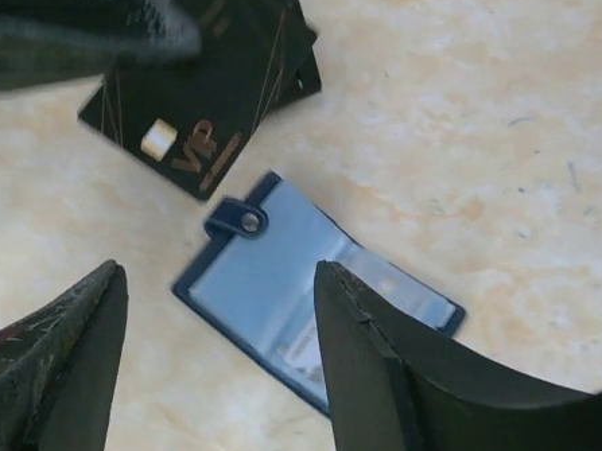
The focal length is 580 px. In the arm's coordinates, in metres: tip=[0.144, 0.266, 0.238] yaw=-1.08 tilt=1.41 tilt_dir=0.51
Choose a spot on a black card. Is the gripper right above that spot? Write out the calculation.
Black card: at (181, 112)
Going straight down, the gripper lands at: (265, 422)
Gap right in the image ≈ -0.019 m
Gap up in the image ≈ 0.071 m
Image right, in the arm's axes = (cos(yaw), sin(yaw)) = (cos(-1.08), sin(-1.08)) = (0.471, -0.882)
Image up, in the arm's axes = (-sin(yaw), cos(yaw)) = (0.882, 0.471)
Move = gap right × image right + gap up × image up = -0.019 × (0.471, -0.882) + 0.071 × (0.882, 0.471) = (0.054, 0.050) m
Target = tip + move = (0.144, 0.266) + (0.054, 0.050) = (0.198, 0.316) m
Length of the move = √(0.054² + 0.050²) = 0.074 m
Lined up (within 0.02 m)? 0.074 ≥ 0.02, so no
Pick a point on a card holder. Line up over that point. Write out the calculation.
Card holder: at (244, 284)
Going straight down, the gripper lands at: (265, 422)
Gap right in the image ≈ -0.010 m
Gap up in the image ≈ 0.073 m
Image right, in the arm's axes = (cos(yaw), sin(yaw)) = (cos(-1.08), sin(-1.08)) = (0.471, -0.882)
Image up, in the arm's axes = (-sin(yaw), cos(yaw)) = (0.882, 0.471)
Move = gap right × image right + gap up × image up = -0.010 × (0.471, -0.882) + 0.073 × (0.882, 0.471) = (0.060, 0.043) m
Target = tip + move = (0.144, 0.266) + (0.060, 0.043) = (0.204, 0.309) m
Length of the move = √(0.060² + 0.043²) = 0.074 m
Lined up already (within 0.02 m)? 0.074 ≥ 0.02, so no
